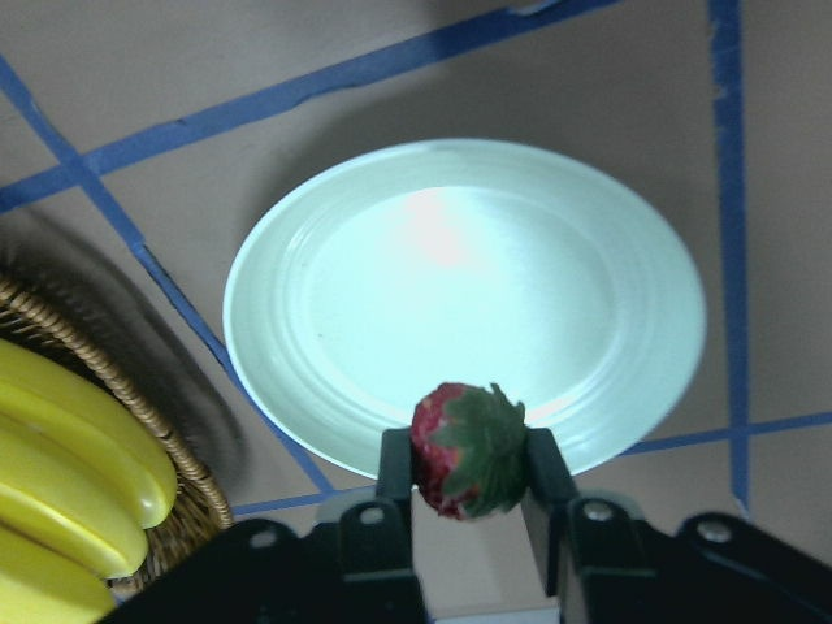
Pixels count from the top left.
width of the strawberry	2.5 centimetres.
closer one (the plate, the strawberry)	The strawberry.
